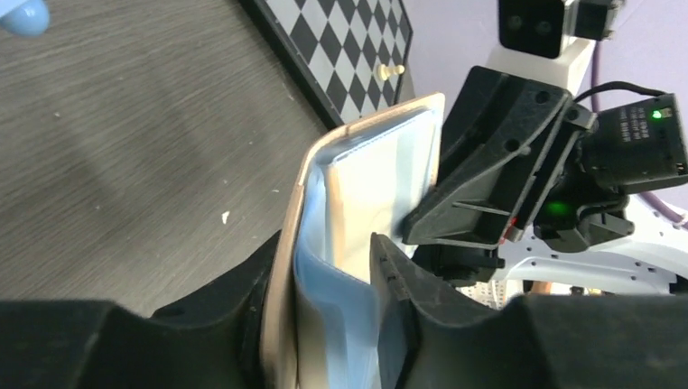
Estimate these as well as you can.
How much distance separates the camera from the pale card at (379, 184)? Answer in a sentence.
The camera is separated from the pale card at (379, 184) by 171 millimetres.

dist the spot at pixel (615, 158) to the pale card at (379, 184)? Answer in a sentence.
The distance of the spot at pixel (615, 158) from the pale card at (379, 184) is about 194 millimetres.

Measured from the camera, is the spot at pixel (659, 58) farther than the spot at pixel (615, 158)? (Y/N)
Y

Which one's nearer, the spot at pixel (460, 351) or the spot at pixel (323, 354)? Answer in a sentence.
Between the spot at pixel (460, 351) and the spot at pixel (323, 354), the one that comes first in depth is the spot at pixel (460, 351).

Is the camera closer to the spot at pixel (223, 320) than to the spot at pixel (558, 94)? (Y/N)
Y

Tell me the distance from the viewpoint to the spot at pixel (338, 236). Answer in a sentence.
Looking through the camera, the spot at pixel (338, 236) is about 158 millimetres away.

